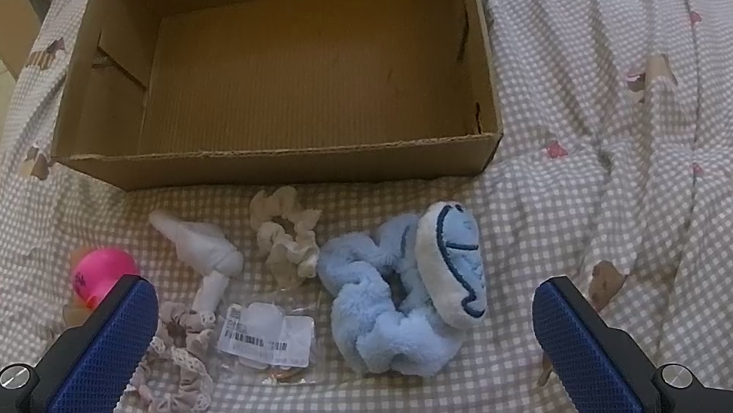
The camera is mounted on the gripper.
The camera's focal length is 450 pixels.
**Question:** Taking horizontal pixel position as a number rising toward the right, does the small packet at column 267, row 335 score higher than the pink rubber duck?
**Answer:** Yes

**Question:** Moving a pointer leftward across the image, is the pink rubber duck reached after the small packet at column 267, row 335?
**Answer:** Yes

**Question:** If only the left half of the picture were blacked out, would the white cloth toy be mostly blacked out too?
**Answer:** Yes

